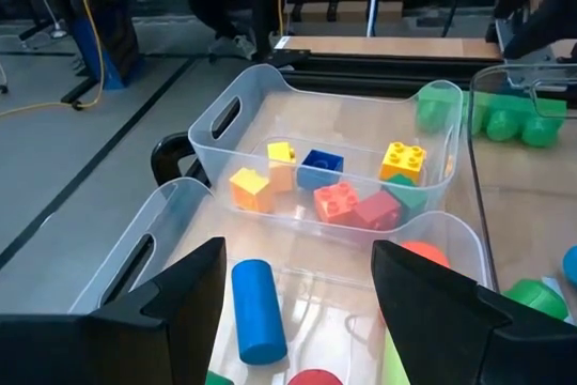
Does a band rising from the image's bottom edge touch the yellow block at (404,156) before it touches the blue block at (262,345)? No.
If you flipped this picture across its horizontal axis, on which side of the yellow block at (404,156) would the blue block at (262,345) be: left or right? Left.
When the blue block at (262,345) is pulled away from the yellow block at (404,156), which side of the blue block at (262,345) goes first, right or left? Left.
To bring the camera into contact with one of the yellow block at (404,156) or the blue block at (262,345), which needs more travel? The yellow block.
